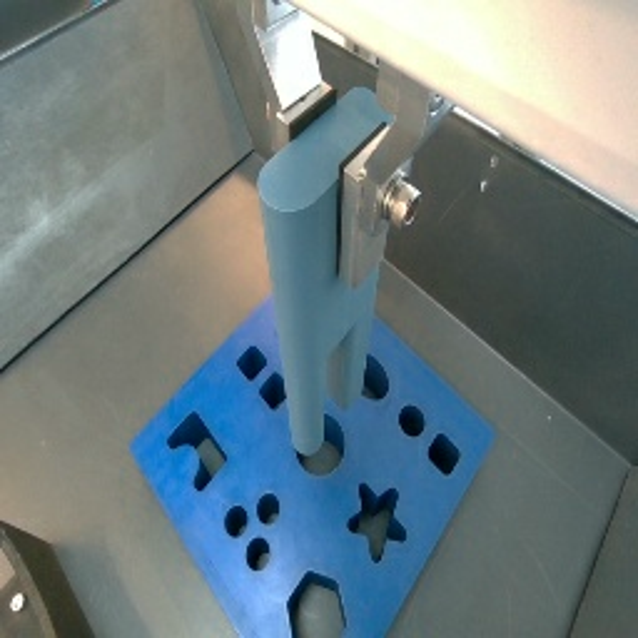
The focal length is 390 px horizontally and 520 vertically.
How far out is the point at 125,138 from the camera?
453mm

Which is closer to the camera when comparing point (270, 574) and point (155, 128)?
point (270, 574)

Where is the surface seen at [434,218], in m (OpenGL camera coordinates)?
(0.133, 0.081, -0.418)

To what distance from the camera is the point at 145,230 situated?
0.50 m

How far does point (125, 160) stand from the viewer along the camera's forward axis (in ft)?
1.51

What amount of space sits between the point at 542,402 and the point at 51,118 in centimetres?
54.9

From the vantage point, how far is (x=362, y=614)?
0.918 feet

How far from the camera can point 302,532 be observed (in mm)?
305

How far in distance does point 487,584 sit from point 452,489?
0.08 meters

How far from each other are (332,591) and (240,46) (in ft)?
1.53

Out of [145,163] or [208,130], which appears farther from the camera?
[208,130]

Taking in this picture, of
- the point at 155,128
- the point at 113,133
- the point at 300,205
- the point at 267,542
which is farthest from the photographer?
the point at 155,128

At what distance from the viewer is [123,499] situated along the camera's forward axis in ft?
1.21

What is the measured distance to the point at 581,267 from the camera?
0.34 metres

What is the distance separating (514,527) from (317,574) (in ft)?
0.61

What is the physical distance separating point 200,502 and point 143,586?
0.09 meters

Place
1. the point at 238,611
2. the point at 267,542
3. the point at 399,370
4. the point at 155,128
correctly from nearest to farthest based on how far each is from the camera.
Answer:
the point at 238,611 < the point at 267,542 < the point at 399,370 < the point at 155,128

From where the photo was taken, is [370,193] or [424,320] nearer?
[370,193]

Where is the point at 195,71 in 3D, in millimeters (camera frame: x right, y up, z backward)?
(-149, 238, -495)

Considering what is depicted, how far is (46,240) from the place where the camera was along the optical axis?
424 millimetres

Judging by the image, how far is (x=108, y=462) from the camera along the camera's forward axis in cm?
38.5

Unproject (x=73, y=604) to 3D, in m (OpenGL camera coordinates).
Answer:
(-0.200, -0.180, -0.324)
